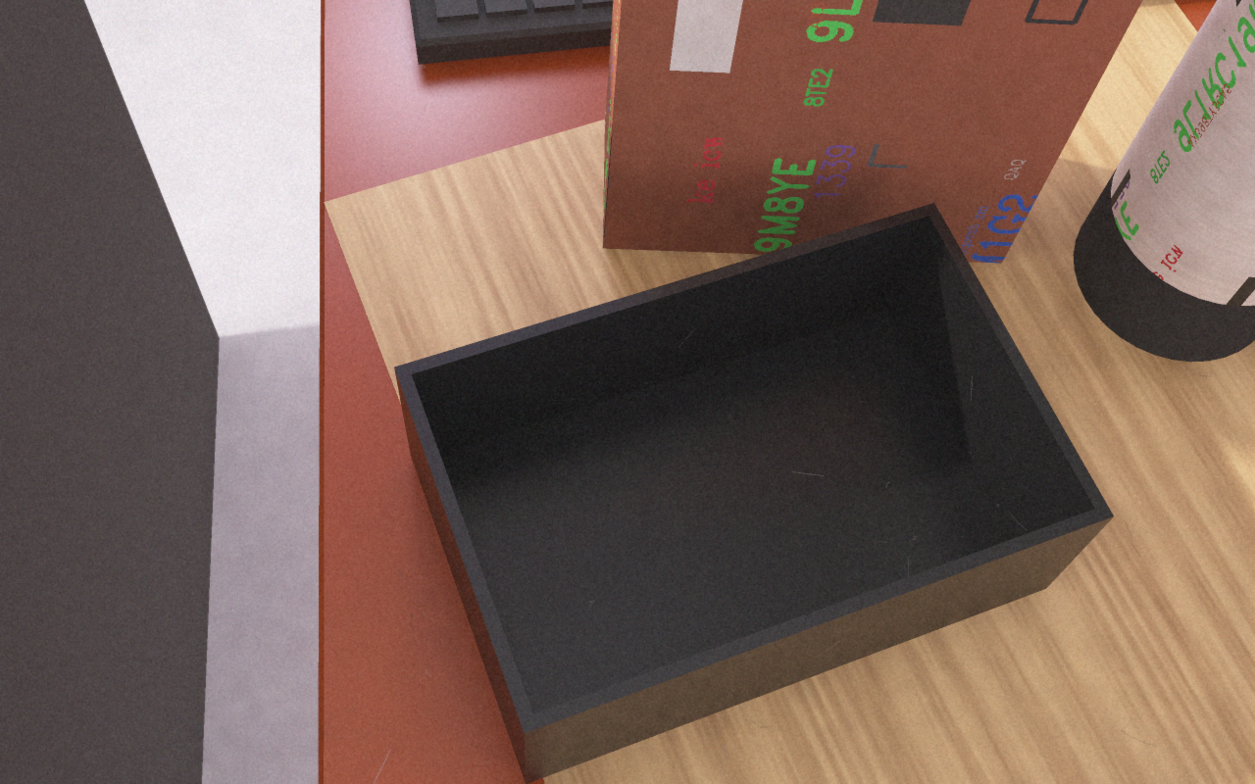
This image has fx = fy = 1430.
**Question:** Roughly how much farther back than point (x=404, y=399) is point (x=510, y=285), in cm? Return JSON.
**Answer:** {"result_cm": 8.9}

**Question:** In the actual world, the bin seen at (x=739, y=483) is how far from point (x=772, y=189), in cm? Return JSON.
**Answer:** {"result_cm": 10.2}

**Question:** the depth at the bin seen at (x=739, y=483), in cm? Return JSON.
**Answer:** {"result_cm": 48.6}

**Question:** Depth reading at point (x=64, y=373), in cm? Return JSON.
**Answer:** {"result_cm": 95.3}

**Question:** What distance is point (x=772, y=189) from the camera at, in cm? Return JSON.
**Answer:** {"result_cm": 49.5}

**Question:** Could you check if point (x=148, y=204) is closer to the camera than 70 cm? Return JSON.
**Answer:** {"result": false}

